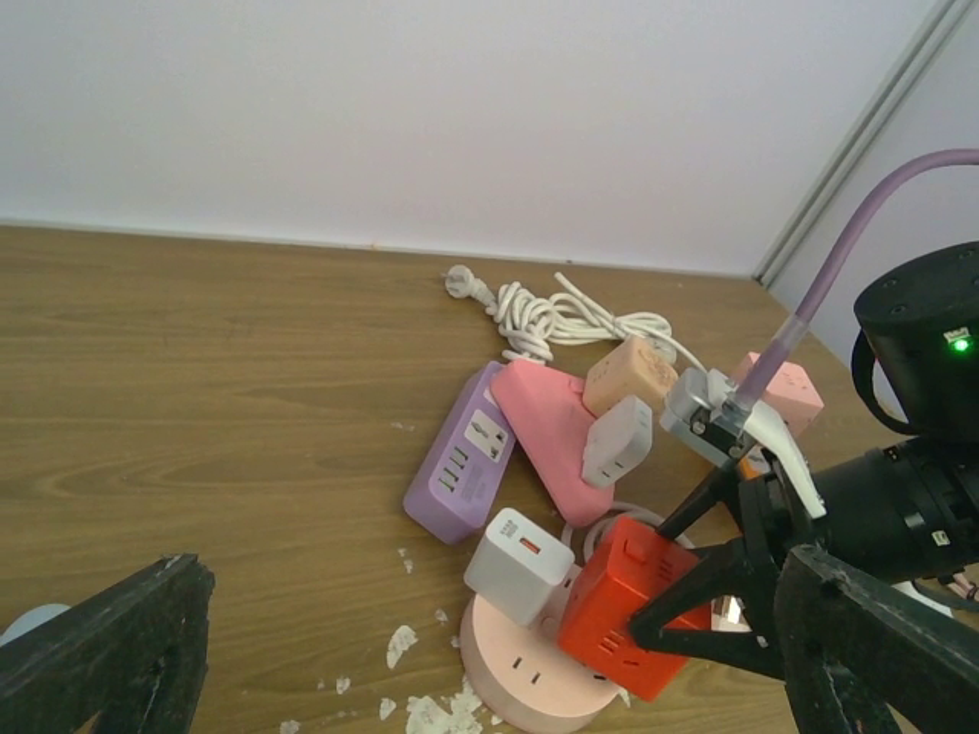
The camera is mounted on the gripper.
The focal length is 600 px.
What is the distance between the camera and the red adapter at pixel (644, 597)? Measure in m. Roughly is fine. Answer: 0.29 meters.
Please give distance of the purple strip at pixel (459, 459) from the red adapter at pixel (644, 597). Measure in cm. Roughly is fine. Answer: 17 centimeters.
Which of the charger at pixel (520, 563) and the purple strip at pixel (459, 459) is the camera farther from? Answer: The purple strip.
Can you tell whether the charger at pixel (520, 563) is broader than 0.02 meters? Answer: Yes.
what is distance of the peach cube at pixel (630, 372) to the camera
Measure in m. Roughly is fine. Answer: 0.46 meters.
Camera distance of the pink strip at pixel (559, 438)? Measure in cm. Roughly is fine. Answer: 45 centimeters.
